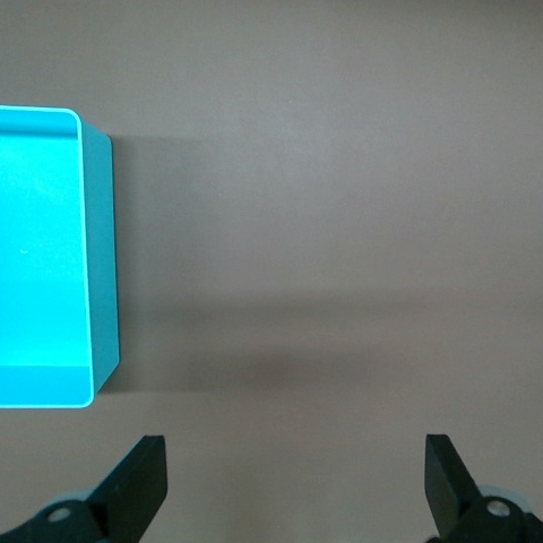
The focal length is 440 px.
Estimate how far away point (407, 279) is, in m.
0.590
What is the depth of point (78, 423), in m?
0.591
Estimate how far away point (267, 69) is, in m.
0.528
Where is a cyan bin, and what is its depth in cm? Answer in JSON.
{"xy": [39, 296], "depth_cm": 55.1}
